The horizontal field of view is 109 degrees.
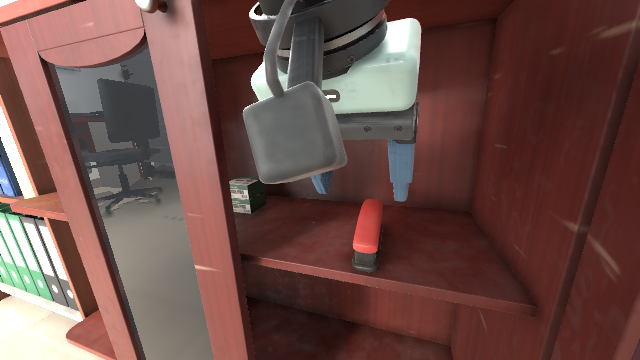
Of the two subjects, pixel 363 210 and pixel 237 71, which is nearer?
pixel 363 210

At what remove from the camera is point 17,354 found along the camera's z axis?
702mm

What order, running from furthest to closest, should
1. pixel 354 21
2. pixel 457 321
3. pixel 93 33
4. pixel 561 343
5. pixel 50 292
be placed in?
pixel 50 292 > pixel 457 321 > pixel 93 33 > pixel 561 343 > pixel 354 21

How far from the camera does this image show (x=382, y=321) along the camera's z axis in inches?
25.33

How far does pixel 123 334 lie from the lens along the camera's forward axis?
490 millimetres

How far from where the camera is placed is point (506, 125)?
1.137ft

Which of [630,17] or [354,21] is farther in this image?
[630,17]

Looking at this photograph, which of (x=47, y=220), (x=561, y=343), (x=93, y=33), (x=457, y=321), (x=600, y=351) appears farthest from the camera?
(x=47, y=220)

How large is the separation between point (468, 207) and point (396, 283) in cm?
30.8

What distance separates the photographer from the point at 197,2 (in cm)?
25.0

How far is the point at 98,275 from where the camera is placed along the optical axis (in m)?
0.46

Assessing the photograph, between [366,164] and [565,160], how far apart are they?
0.35 m

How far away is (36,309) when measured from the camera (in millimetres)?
875

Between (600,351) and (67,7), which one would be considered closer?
(600,351)

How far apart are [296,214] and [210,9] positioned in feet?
1.27

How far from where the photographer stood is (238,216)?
0.52 meters

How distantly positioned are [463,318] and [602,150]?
464 millimetres

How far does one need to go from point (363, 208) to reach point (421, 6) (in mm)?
326

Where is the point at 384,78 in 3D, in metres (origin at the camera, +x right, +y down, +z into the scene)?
(0.031, -0.049, 0.111)

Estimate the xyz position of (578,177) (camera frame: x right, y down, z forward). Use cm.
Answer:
(23.1, -0.2, 20.4)

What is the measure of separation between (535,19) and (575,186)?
22.2 centimetres

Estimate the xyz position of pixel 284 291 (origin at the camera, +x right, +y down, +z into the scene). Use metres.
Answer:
(-0.114, 0.357, 0.733)

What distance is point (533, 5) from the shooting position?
29.0 centimetres
